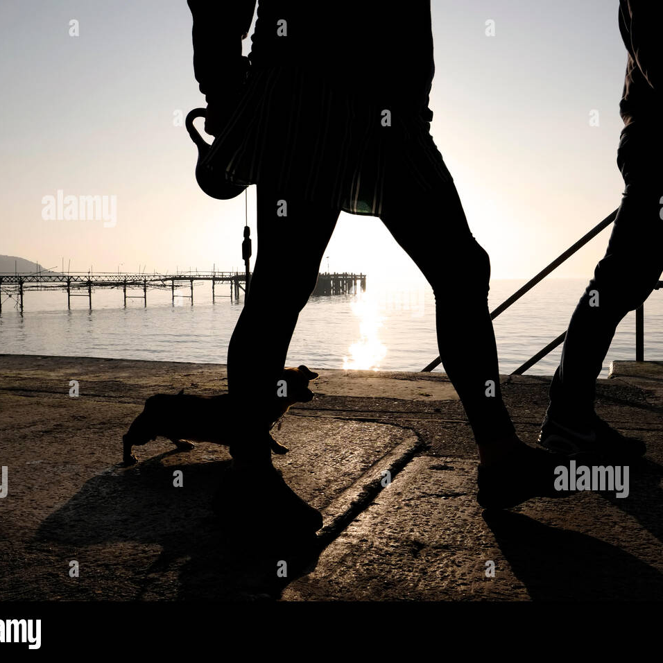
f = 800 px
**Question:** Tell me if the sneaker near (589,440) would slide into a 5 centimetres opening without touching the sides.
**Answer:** no

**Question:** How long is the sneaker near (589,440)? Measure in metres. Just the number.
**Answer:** 0.315

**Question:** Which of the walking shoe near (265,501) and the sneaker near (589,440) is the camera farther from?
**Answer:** sneaker

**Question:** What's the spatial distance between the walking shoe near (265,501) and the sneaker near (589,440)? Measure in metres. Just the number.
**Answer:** 1.036

